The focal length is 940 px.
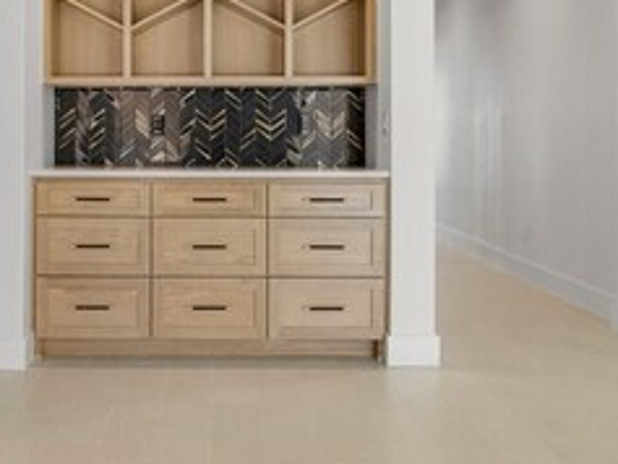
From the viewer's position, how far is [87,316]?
14.9 feet

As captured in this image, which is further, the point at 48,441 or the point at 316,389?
the point at 316,389

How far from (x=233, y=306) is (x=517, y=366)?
1.38 m

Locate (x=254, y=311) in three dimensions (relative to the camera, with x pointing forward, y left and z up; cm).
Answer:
(462, 27, -37)

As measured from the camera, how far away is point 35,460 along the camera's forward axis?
125 inches

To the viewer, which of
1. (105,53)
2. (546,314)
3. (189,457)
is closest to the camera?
(189,457)

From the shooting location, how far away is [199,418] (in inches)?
146

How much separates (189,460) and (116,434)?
1.30 feet

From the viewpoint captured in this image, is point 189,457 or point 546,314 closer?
point 189,457

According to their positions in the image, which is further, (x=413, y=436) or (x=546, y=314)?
(x=546, y=314)

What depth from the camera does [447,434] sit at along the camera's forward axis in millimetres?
3611

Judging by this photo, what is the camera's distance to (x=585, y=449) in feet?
11.4

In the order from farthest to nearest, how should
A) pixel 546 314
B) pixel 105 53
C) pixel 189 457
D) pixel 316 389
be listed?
1. pixel 546 314
2. pixel 105 53
3. pixel 316 389
4. pixel 189 457

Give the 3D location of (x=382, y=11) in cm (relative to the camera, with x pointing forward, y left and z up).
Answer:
(462, -36, 109)

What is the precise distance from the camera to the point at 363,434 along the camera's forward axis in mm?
3574

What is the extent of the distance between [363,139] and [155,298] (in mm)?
1514

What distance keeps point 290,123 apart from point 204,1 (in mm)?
883

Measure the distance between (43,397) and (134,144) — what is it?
5.68 feet

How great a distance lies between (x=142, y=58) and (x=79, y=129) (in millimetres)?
529

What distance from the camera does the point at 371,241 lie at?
4602 mm

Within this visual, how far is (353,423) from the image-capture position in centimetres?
370

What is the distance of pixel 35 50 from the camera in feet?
14.9

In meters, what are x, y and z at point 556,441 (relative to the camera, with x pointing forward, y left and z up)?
(3.57, -0.87, -0.73)
